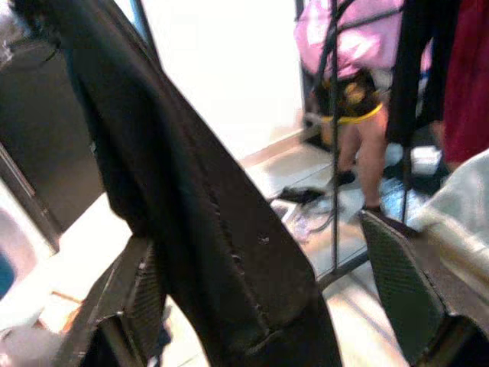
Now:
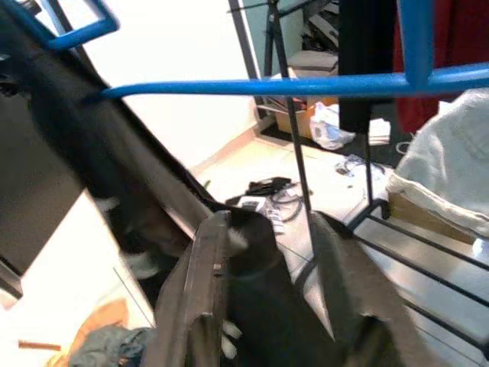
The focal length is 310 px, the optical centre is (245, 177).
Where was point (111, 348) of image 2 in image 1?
hidden
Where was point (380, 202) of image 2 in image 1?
[411, 230]
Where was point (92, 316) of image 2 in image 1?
hidden
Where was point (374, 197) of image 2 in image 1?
[407, 225]
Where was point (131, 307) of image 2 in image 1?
hidden
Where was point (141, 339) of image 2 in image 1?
hidden
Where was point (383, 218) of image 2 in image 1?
hidden
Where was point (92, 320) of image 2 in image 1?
hidden
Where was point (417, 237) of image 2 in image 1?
hidden
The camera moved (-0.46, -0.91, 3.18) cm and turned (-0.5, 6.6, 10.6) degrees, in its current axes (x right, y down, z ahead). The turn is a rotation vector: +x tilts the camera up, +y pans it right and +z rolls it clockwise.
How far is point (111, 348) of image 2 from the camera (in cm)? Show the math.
In image 1: hidden, so can't triangulate
Estimated depth ≈ 105.0 cm
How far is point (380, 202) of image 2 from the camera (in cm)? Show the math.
In image 1: (411, 230)
Lens distortion: small
Corrected for the turn = (411, 230) rotated by (0.5, -6.6, -10.6) degrees = (374, 198)
Shift in x = 374 - 380 = -6 px, too small to triangulate
Estimated depth ≈ 108.1 cm
